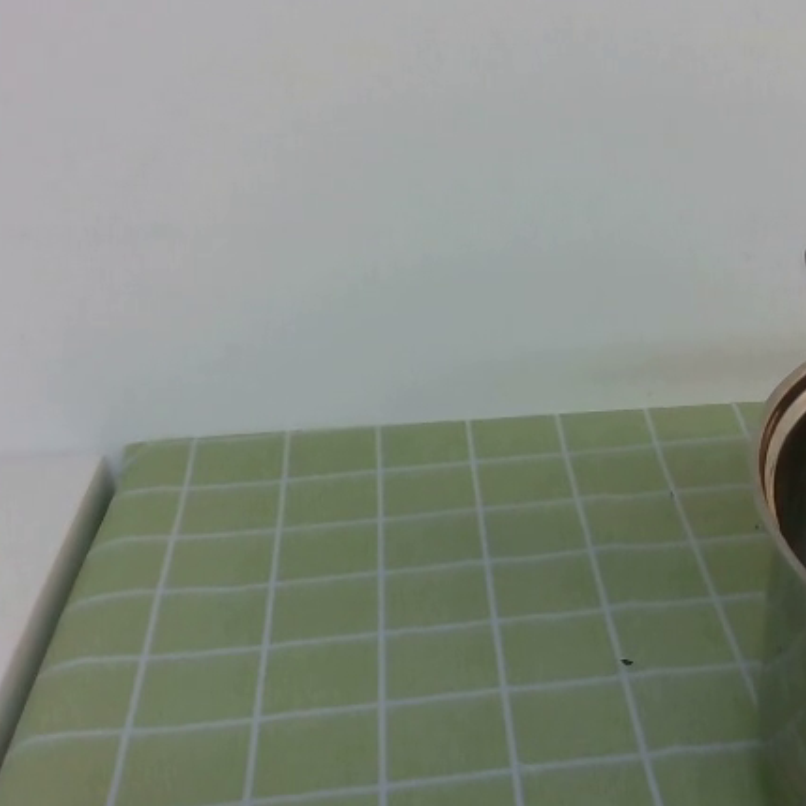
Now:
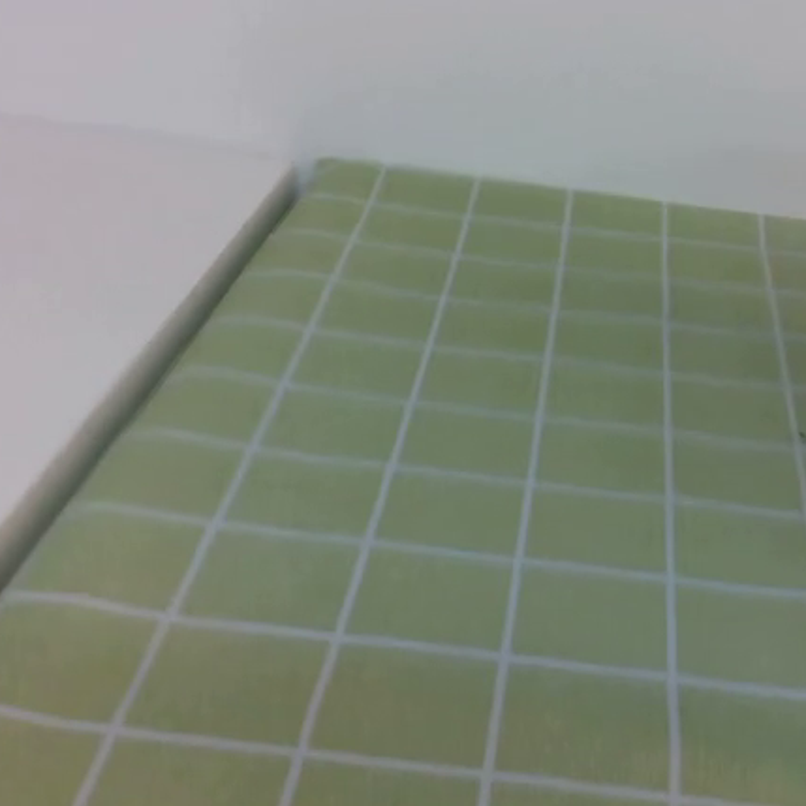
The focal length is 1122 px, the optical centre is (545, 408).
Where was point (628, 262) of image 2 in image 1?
[443, 498]
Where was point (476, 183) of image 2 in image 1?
[287, 439]
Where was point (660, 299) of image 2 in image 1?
[478, 535]
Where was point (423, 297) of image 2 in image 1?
[252, 590]
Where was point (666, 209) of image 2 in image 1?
[470, 428]
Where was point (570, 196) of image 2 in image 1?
[378, 434]
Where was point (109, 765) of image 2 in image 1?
out of view
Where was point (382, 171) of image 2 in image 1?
[192, 447]
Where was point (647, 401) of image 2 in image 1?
[480, 658]
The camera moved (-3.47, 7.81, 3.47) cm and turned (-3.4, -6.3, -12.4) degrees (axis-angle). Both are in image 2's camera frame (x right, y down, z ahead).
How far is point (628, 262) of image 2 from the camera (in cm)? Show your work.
In image 1: (443, 498)
Lens distortion: small
Corrected for the turn = (443, 498) rotated by (3.4, 6.3, 12.4) degrees = (556, 421)
Shift in y = 421 - 262 = 159 px
Pixels from centre = 421 - 408 = 13 px
Depth = (focal length * move down - pixels from centre * move ahead) / shift = (1122 * 7.81 - 13 * 3.47) / 159 = (8762.82 - 45.11) / 159 = 8717.71 / 159 = 54.8 cm
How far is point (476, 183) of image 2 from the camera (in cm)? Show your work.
In image 1: (287, 439)
Lens distortion: small
Corrected for the turn = (287, 439) rotated by (3.4, 6.3, 12.4) degrees = (420, 331)
Shift in y = 331 - 183 = 148 px
Pixels from centre = 331 - 408 = -77 px
Depth = (focal length * move down - pixels from centre * move ahead) / shift = (1122 * 7.81 - (-77) * 3.47) / 148 = (8762.82 - (-267.19)) / 148 = 9030.01 / 148 = 61.0 cm
